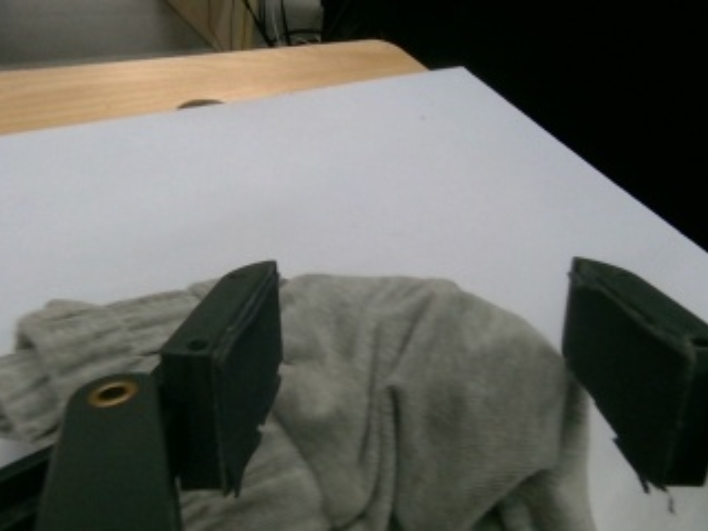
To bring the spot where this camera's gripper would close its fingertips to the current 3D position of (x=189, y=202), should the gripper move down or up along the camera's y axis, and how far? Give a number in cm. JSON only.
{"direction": "up", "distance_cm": 4.1}

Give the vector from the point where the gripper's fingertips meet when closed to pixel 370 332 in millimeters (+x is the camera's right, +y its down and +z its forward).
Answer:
(-10, 10, 15)

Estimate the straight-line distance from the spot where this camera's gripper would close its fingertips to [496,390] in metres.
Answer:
0.028

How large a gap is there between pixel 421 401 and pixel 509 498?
0.102 feet

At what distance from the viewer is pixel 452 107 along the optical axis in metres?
0.401

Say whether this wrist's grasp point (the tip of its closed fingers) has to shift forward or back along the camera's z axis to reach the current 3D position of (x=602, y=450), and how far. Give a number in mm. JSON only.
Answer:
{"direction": "forward", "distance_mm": 103}

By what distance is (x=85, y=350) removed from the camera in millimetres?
118

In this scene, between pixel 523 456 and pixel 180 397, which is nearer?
pixel 180 397

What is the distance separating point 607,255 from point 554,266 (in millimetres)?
52

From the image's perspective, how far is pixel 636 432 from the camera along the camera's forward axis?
7.5 centimetres

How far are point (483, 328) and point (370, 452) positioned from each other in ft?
0.132

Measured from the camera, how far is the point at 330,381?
12.7 centimetres

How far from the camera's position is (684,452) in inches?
2.65

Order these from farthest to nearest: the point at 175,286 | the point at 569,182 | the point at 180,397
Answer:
the point at 569,182 > the point at 175,286 > the point at 180,397

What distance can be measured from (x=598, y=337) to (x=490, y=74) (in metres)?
1.320

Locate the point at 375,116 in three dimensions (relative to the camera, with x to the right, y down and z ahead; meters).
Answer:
(0.016, -0.112, 0.360)

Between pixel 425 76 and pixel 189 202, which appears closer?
pixel 189 202

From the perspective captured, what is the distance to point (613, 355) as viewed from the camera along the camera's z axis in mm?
80

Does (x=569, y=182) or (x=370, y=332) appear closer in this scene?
(x=370, y=332)

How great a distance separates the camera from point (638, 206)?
37.1cm

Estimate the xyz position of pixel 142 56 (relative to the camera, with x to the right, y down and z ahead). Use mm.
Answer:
(-634, -629, 1464)

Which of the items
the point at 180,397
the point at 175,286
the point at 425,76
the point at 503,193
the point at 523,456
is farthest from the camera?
the point at 425,76

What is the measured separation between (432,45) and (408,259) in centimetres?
128.5

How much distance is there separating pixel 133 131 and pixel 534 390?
26.8 centimetres

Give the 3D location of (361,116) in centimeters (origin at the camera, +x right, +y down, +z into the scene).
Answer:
(0.6, -11.1, 35.6)

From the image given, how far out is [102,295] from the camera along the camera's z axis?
8.20 inches

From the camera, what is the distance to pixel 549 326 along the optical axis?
0.260m
